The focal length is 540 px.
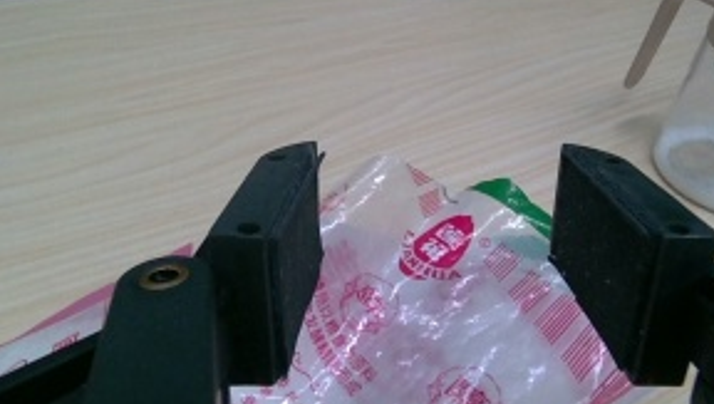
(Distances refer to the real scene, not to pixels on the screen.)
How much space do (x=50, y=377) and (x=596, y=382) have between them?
0.425 ft

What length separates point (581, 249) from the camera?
9.5 cm

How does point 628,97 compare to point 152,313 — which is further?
point 628,97

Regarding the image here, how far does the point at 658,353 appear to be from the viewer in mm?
78

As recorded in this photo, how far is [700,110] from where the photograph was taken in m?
0.247

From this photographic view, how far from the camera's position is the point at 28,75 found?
342 mm

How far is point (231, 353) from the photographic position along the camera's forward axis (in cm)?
8.2

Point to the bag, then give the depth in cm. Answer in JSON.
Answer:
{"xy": [435, 320], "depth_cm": 16.7}

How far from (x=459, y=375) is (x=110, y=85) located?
282mm

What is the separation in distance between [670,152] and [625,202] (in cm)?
23.0

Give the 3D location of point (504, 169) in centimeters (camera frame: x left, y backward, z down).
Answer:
(-8.0, -28.6, -1.7)

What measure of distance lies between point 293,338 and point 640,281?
0.053 metres

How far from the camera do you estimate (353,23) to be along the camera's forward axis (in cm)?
40.8

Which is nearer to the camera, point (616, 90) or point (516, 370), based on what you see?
point (516, 370)

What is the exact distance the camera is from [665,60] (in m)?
0.381

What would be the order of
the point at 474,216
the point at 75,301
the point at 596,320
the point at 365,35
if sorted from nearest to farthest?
the point at 596,320, the point at 474,216, the point at 75,301, the point at 365,35

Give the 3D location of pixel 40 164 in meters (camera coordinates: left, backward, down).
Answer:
(0.157, -0.281, -0.019)

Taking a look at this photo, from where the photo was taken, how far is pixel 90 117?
311mm
